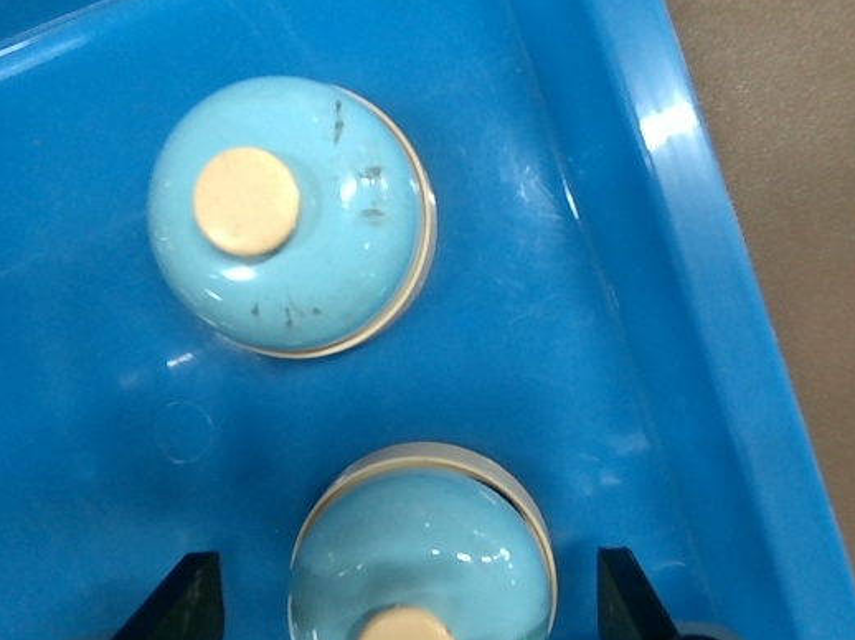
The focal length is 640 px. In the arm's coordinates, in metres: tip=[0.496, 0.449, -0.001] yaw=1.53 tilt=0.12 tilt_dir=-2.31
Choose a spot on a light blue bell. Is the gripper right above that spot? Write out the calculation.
Light blue bell: pixel (418, 592)
Going straight down, the gripper lands at: (409, 561)
Offset right in the image: about 0.008 m
Offset up in the image: about 0.008 m (as if seen from straight overhead; perspective puts the point's pixel below the landing spot)
Image right, in the arm's axes = (cos(yaw), sin(yaw)) = (cos(1.53), sin(1.53)) = (0.041, 0.999)
Image up, in the arm's axes = (-sin(yaw), cos(yaw)) = (-0.999, 0.041)
Move = offset right * image right + offset up * image up = 0.008 * (0.041, 0.999) + 0.008 * (-0.999, 0.041) = (-0.008, 0.008) m
New position = tip + move = (0.496, 0.449) + (-0.008, 0.008) = (0.488, 0.457) m
Distance to move = sqrt((-0.008)^2 + 0.008^2) = 0.011 m
Lined up (within 0.02 m)? 0.011 < 0.02, so yes
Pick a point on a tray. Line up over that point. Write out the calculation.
Tray: pixel (712, 261)
Going straight down, the gripper lands at: (409, 561)
Offset right in the image: about 0.066 m
Offset up in the image: about 0.074 m
Image right, in the arm's axes = (cos(yaw), sin(yaw)) = (cos(1.53), sin(1.53)) = (0.041, 0.999)
Image up, in the arm's axes = (-sin(yaw), cos(yaw)) = (-0.999, 0.041)
Move = offset right * image right + offset up * image up = 0.066 * (0.041, 0.999) + 0.074 * (-0.999, 0.041) = (-0.071, 0.069) m
New position = tip + move = (0.496, 0.449) + (-0.071, 0.069) = (0.425, 0.518) m
Distance to move = sqrt((-0.071)^2 + 0.069^2) = 0.099 m
Lined up already (within 0.02 m)? 0.099 >= 0.02, so no
